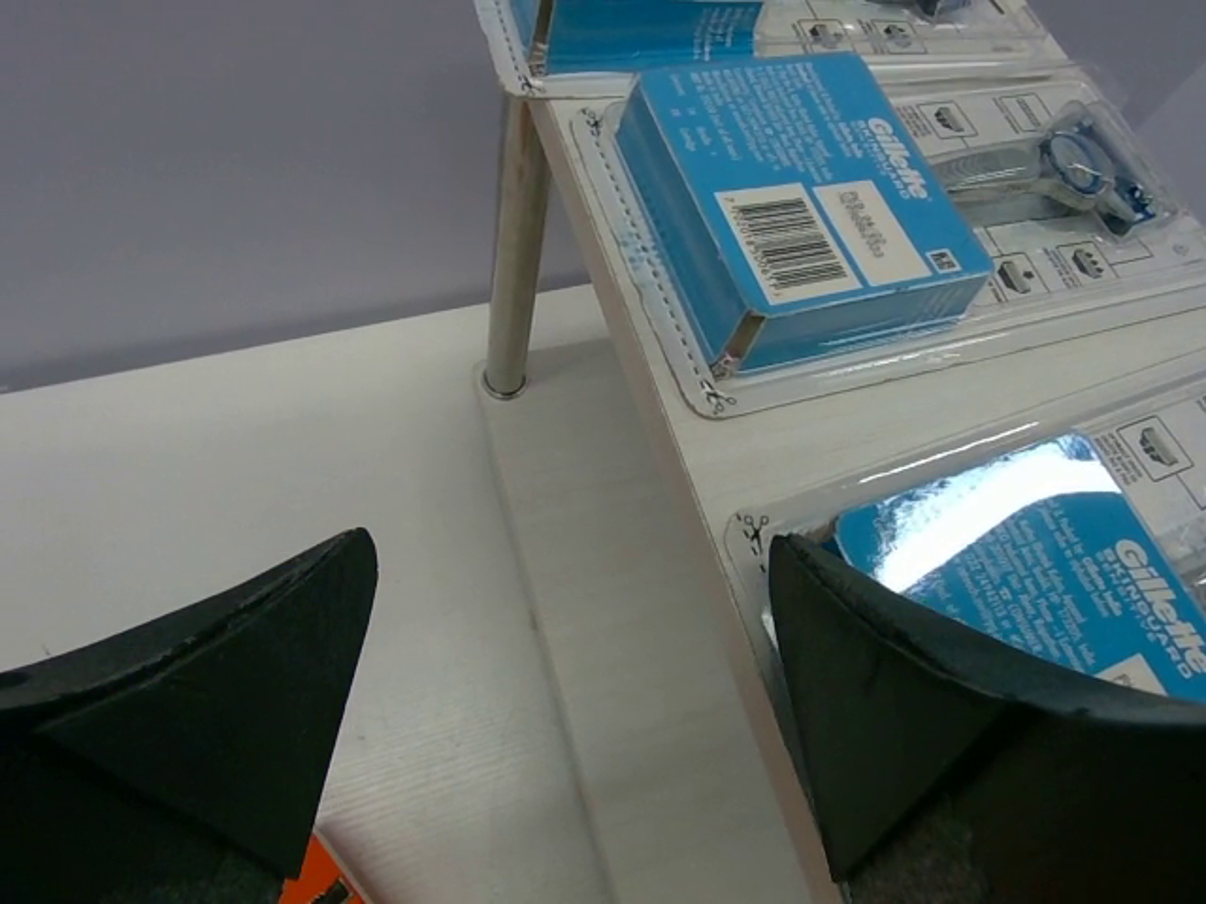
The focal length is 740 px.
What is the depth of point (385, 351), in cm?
55.8
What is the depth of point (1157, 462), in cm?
18.9
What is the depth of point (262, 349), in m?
0.54
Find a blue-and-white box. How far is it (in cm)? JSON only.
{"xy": [811, 234], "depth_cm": 17.3}
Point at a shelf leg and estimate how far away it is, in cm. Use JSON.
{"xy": [521, 168], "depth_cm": 31.1}
